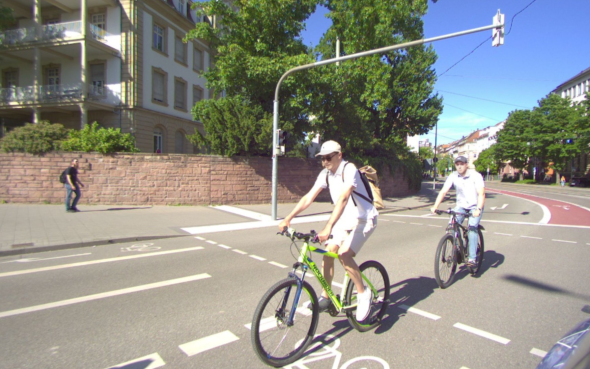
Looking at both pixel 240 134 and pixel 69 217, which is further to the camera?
pixel 240 134

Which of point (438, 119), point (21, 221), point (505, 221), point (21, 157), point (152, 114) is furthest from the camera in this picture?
point (438, 119)

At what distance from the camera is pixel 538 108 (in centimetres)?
5939

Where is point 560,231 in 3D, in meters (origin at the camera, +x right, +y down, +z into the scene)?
(7.67, 1.31, 9.61)

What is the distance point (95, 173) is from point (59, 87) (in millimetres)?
14681

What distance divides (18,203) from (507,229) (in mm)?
18510

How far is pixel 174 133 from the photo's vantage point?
1247 inches

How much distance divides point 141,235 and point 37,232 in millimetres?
2515

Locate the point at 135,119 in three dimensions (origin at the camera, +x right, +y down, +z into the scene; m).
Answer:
(-12.60, -4.93, 26.55)

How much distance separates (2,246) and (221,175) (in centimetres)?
947

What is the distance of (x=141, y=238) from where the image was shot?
839 centimetres

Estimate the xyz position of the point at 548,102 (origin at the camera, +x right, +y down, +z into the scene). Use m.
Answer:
(44.41, -13.92, 57.85)

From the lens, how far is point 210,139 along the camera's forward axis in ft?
53.6

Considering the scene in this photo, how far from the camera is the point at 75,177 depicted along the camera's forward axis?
1212 cm

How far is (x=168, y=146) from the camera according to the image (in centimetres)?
3043

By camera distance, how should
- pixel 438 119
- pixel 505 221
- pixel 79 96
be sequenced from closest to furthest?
pixel 505 221, pixel 79 96, pixel 438 119

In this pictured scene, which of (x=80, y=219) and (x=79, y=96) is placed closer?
(x=80, y=219)

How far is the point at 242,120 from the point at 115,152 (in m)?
5.81

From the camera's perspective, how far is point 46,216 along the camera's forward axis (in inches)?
430

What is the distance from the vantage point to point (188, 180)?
1560 cm

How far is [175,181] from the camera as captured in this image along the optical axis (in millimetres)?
15391

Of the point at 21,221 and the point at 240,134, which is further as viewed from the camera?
the point at 240,134

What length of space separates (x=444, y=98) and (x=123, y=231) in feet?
106
